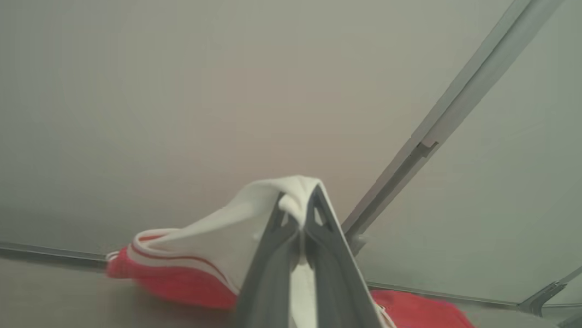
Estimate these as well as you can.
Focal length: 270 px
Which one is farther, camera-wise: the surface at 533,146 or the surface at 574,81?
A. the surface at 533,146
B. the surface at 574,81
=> A
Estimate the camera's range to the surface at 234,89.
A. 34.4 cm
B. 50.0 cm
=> A
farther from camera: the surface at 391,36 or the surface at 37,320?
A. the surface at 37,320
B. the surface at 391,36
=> B
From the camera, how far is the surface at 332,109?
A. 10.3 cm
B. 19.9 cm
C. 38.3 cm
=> C
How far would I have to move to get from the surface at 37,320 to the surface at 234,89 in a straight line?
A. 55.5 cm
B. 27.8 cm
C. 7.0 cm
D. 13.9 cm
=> B
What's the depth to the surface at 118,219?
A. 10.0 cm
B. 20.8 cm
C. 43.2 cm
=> C
